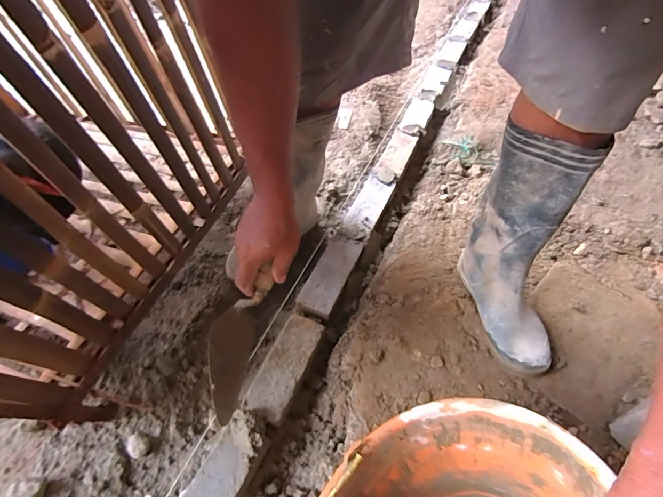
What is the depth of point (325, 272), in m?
0.76
